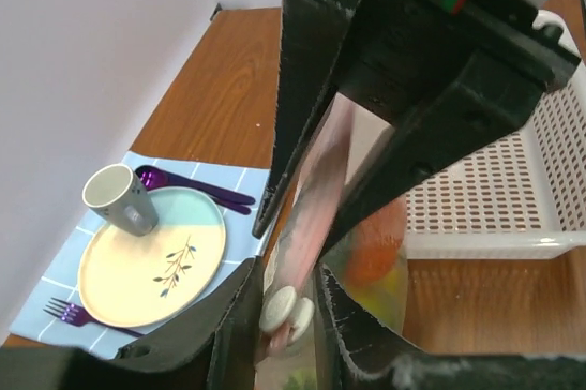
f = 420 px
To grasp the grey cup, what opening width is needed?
62mm
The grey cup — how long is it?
101mm
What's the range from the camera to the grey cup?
536mm
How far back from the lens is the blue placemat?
536mm
